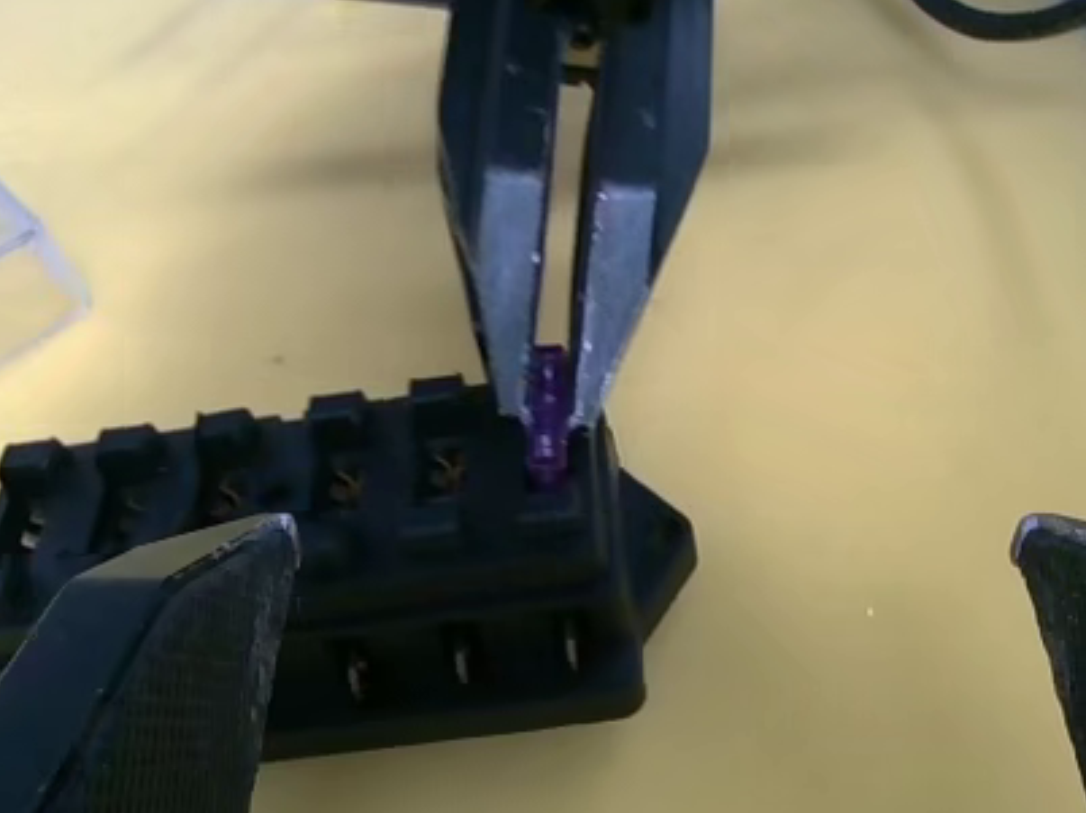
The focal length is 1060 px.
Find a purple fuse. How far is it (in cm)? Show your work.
Location: (549, 411)
Endpoints: (543, 485), (552, 347)
Apparent span = sqrt((552 - 543)**2 + (485 - 347)**2) = 138 px
Physical span ~ 1.8 cm
Depth = focal length * physical span / apparent span = 1060 * 1.8 / 138 = 13.8 cm
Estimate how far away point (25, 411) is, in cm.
20.5
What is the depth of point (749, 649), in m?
0.15
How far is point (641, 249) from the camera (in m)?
0.14
